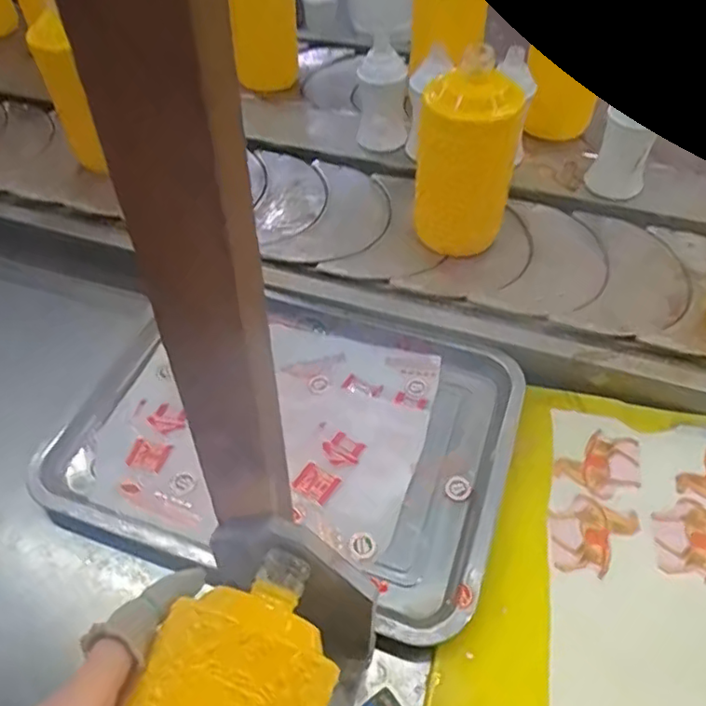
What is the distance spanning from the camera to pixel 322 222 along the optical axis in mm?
668

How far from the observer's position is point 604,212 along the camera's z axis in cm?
67.4

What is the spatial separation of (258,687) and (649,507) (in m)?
0.334

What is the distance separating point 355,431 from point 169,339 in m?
0.279

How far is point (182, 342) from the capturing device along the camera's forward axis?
0.246 metres

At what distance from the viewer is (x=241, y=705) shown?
248 mm

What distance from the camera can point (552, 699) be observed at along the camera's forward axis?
0.367 m

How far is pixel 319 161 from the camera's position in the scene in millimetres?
746

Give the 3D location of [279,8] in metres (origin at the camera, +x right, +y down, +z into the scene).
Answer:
(-0.098, -0.461, 0.816)

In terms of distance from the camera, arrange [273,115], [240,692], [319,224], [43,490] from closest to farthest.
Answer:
[240,692], [43,490], [319,224], [273,115]

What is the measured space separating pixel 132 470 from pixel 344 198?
0.375 m

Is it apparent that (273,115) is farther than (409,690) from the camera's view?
Yes

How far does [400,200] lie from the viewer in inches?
26.95

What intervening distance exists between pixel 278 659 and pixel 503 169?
0.465 metres

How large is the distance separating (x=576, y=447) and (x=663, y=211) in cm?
32.9

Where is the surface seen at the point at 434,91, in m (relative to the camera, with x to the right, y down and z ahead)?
(0.071, -0.228, 0.532)

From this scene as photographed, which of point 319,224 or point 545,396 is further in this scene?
point 319,224

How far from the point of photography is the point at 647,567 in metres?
0.426

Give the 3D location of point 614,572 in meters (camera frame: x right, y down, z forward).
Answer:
(0.183, 0.153, 0.425)

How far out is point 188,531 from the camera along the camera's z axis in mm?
437

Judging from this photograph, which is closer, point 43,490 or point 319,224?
point 43,490

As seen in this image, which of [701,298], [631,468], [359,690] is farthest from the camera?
[701,298]

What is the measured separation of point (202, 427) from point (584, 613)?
290 mm
